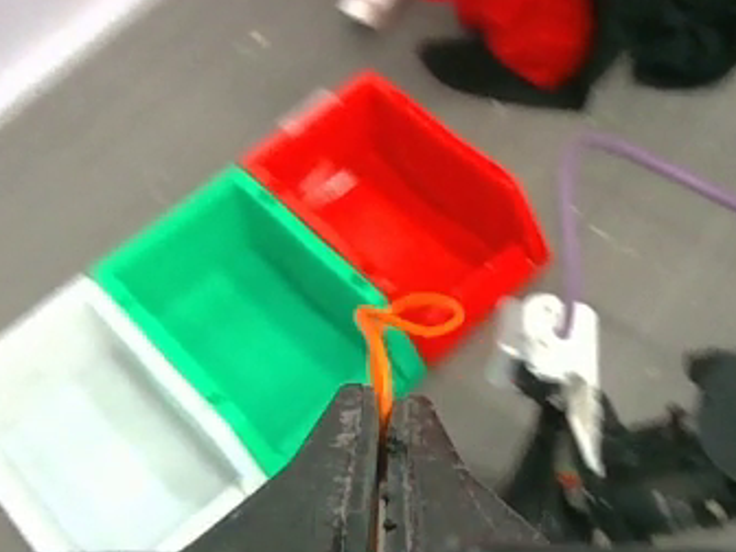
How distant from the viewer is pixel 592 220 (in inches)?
27.35

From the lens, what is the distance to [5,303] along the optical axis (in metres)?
0.68

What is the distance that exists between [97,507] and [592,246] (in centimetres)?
38.3

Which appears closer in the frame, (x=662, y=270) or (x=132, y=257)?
(x=132, y=257)

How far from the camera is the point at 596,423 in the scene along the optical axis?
1.453 ft

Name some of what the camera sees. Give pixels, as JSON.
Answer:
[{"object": "single orange strand", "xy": [406, 327]}]

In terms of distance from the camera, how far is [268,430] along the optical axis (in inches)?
24.49

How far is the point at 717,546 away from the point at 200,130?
0.48 m

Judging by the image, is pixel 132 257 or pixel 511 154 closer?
pixel 132 257

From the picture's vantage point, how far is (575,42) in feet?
2.35

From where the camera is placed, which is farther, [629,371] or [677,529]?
[629,371]

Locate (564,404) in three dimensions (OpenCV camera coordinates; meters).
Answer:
(0.091, 0.059, 0.435)

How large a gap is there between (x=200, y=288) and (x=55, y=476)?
160mm

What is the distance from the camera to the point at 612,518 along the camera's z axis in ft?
1.42

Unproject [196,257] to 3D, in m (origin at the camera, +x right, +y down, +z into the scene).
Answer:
(-0.117, -0.012, 0.650)

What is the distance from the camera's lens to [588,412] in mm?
430

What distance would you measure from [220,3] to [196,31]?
0.04m

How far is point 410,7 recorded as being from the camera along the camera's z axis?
0.82 metres
